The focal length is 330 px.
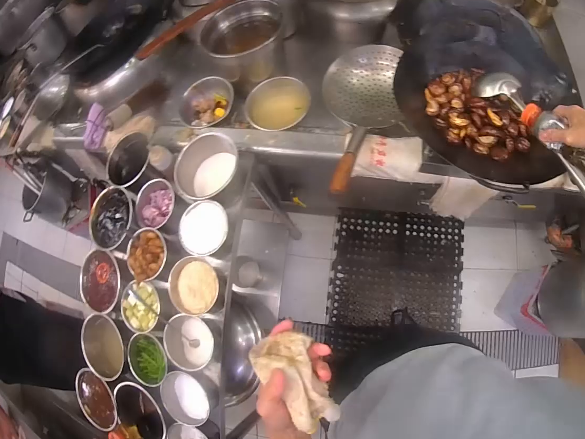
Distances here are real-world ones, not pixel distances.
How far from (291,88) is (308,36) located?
0.314m

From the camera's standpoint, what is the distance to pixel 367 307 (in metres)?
1.321

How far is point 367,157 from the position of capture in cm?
72.9

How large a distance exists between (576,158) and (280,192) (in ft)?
2.810

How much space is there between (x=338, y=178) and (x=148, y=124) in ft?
1.930

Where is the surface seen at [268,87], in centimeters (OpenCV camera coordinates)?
(-8.2, -35.2, 84.0)

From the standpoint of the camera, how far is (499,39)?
60.9cm

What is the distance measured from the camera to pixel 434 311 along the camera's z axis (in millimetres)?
1263

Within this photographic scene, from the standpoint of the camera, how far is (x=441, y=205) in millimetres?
823

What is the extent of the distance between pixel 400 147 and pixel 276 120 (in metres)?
0.356

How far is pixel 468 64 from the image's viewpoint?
0.639m

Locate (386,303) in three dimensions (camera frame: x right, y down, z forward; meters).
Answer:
(0.381, 0.359, 1.306)

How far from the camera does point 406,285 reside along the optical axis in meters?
1.314

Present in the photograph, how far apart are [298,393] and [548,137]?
0.513 metres

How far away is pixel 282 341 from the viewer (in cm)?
35.5

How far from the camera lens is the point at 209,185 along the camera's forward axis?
2.422 ft

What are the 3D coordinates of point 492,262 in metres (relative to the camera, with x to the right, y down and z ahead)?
(0.881, 0.209, 1.248)
